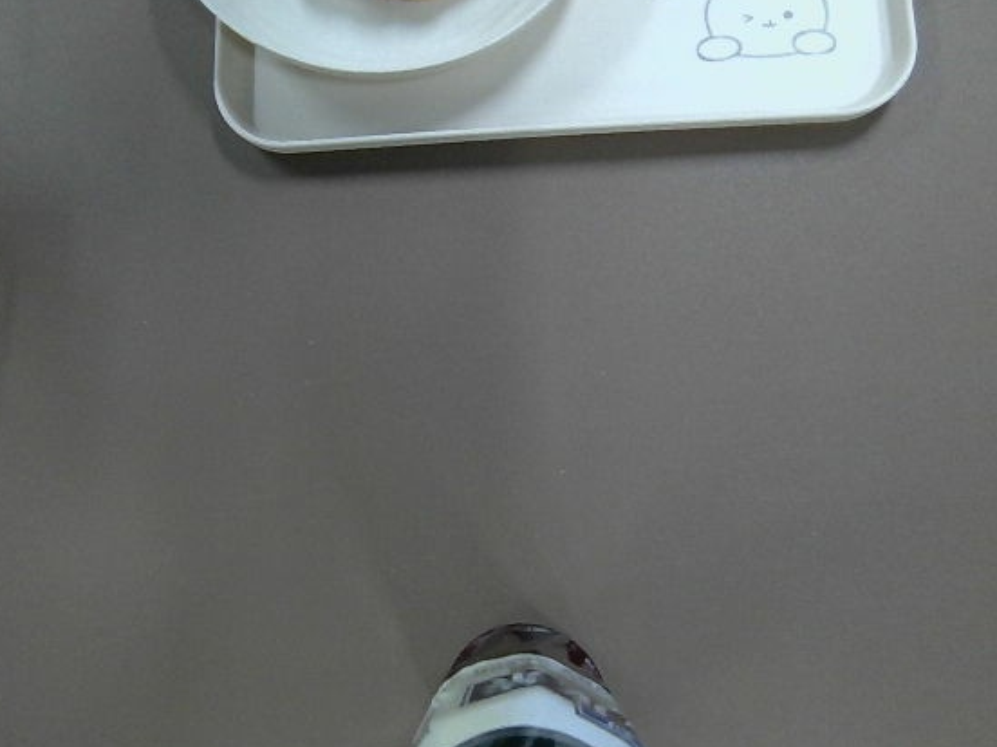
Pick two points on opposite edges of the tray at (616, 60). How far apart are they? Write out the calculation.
Actual size ≈ 30.4 cm
Opposite edges: (215, 83), (916, 43)
Size in pixels = √((916 - 215)² + (83 - 43)²) = 702 px
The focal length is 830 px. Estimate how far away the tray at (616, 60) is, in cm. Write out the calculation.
Distance from the camera = focal length · actual size / size in pixels = 830 · 30.4 / 702 = 35.9 cm
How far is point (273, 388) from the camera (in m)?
0.362
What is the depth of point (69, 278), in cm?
37.9
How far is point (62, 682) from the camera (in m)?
0.351
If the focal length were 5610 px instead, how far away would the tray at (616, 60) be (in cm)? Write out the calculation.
Distance from the camera = focal length · actual size / size in pixels = 5610 · 30.4 / 702 = 242.9 cm
